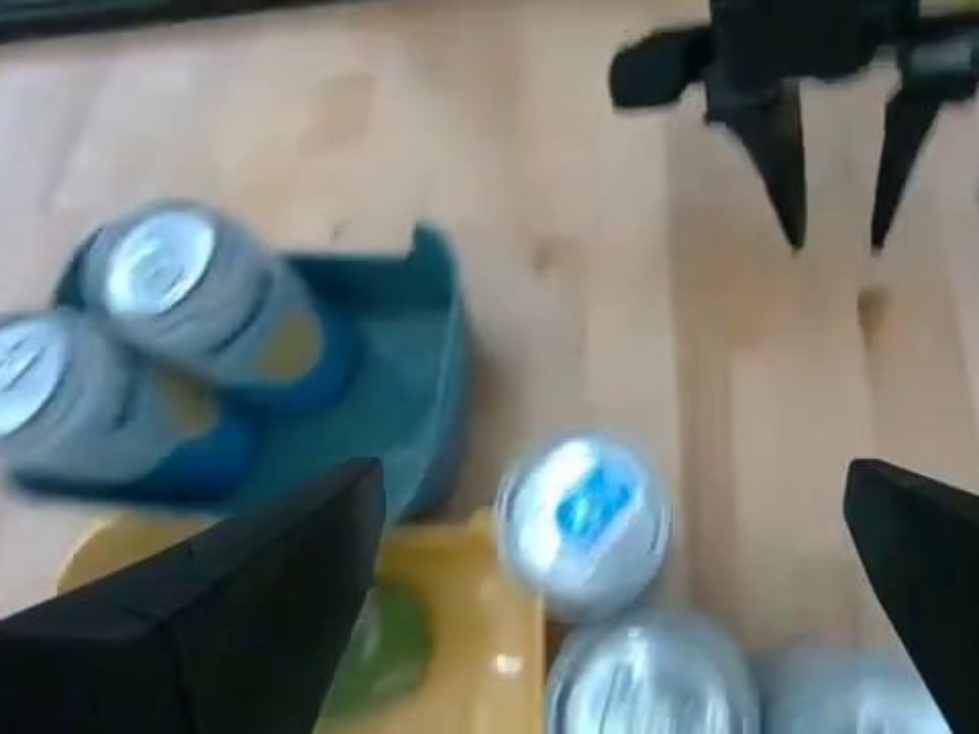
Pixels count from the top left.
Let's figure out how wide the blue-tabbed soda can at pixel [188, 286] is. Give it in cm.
About 6.5 cm.
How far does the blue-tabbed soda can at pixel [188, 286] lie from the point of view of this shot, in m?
Looks like 0.271 m.
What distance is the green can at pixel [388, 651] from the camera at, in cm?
Estimated at 27.8 cm.
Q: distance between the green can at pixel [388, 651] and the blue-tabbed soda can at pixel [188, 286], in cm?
roughly 17.4 cm
